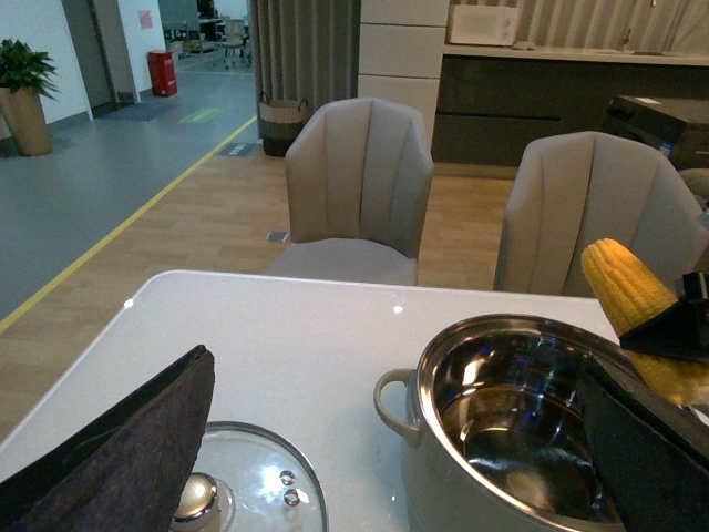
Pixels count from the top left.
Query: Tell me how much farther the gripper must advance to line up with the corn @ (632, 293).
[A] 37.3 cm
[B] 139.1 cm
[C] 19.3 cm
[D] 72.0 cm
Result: C
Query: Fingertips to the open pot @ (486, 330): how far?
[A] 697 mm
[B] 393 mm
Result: B
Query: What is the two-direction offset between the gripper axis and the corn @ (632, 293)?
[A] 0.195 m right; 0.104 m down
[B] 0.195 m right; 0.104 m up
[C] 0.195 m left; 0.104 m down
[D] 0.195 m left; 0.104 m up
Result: A
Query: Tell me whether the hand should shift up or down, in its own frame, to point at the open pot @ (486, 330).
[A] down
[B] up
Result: A
